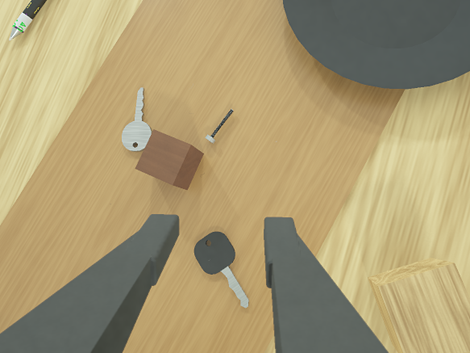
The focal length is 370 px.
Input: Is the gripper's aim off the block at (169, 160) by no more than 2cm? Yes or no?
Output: No.
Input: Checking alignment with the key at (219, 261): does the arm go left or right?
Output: Left.
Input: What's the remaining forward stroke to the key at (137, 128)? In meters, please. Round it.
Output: Approximately 0.15m.
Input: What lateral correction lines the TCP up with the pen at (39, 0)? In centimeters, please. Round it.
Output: Left by 17cm.
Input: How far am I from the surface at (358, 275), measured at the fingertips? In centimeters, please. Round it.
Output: Approximately 14cm.
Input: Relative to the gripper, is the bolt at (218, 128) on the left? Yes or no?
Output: Yes.
